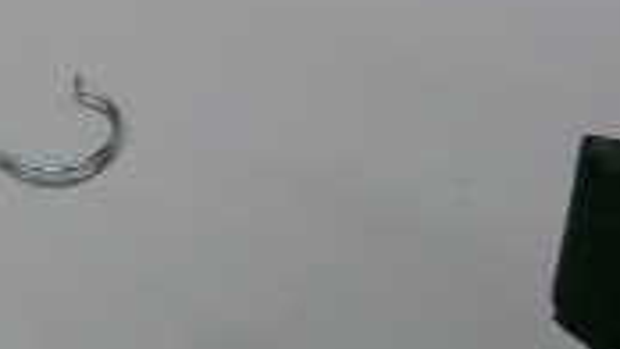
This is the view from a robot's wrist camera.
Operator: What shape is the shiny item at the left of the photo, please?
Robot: Curved, like a hook
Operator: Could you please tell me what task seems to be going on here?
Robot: Possibly picking up a small item
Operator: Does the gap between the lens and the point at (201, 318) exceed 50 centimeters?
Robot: No
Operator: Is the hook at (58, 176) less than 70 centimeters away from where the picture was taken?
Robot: Yes
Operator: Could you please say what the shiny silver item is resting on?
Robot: The shiny silver item is resting on a plain, pale grey surface.
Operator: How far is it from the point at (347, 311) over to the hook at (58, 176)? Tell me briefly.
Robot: That's roughly 11.4 centimeters.
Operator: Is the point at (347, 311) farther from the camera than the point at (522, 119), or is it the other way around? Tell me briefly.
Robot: Looks like the point at (522, 119).
